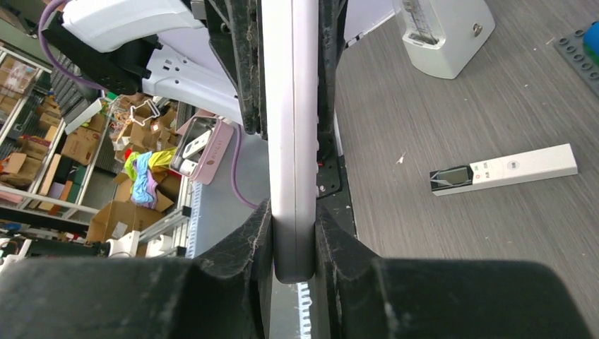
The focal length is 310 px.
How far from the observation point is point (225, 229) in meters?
0.726

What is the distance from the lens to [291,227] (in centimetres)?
11.6

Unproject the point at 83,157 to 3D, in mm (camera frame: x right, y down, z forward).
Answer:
(-2426, -141, 3373)

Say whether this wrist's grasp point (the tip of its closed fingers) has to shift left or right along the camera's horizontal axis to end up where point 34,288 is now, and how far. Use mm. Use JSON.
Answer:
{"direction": "left", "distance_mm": 25}

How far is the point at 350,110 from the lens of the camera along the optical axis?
601mm

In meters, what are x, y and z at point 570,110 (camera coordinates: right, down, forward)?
(0.320, -0.071, 0.359)

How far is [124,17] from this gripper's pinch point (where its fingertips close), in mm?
291

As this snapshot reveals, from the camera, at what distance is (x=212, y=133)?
85.3 centimetres

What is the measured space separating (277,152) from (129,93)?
40.6 centimetres

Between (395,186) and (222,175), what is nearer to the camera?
(395,186)

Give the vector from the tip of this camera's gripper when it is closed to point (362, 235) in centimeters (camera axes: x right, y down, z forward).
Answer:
(9.9, 8.6, 33.4)

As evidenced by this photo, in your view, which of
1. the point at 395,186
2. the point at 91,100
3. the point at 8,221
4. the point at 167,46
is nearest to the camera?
the point at 167,46

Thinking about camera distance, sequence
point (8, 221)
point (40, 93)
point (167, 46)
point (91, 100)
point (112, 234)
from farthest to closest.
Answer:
point (40, 93) → point (8, 221) → point (112, 234) → point (91, 100) → point (167, 46)

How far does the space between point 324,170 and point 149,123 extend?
3.313 meters

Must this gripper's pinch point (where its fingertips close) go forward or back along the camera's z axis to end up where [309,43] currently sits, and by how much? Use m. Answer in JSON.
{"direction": "back", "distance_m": 0.053}

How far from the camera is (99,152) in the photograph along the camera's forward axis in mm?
3565

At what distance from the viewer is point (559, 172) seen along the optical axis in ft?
1.095

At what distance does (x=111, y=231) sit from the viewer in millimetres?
2346

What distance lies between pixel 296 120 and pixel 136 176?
3.052 metres

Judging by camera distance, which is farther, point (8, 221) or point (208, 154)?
point (8, 221)

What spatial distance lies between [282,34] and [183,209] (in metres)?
0.836

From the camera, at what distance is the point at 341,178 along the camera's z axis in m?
0.552

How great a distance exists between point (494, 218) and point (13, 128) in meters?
4.137

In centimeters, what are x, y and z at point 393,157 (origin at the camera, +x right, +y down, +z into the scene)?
(15.1, -2.2, 49.7)

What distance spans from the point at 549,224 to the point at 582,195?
0.143 feet

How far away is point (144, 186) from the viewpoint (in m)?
2.615

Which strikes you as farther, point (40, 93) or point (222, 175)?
point (40, 93)
